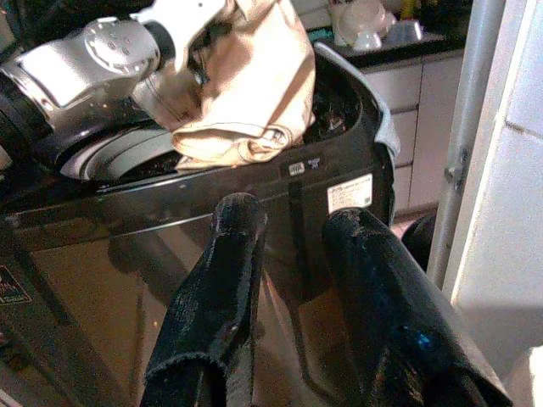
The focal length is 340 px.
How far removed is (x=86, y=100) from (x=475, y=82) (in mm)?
324

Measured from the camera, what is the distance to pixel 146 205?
34.5 centimetres

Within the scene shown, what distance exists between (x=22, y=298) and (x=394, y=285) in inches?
17.27

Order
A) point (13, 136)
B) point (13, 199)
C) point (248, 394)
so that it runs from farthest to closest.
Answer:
point (13, 199)
point (13, 136)
point (248, 394)

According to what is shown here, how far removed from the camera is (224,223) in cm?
8.7

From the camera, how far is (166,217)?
355 mm

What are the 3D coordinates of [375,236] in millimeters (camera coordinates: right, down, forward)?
(24, 8, 78)

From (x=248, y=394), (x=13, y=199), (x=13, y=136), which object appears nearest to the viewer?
(x=248, y=394)

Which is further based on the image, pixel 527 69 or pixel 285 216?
pixel 285 216

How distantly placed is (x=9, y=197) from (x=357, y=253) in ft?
1.260

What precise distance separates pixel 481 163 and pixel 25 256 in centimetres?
46.7

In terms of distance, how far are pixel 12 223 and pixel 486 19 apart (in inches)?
18.05

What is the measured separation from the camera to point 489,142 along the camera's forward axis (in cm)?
31.9

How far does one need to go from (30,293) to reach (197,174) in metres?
0.232

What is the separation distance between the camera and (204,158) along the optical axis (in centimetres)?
34.3

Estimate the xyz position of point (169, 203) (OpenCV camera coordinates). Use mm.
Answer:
(-104, 4, 348)

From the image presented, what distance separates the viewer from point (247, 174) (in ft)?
1.144

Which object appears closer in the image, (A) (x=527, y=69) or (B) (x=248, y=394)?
(B) (x=248, y=394)

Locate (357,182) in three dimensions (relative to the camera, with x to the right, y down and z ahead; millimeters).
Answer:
(97, -19, 388)

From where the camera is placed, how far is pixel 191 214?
357 millimetres

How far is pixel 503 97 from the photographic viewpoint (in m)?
0.293

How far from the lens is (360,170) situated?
38.3 centimetres

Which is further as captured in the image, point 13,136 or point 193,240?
point 193,240
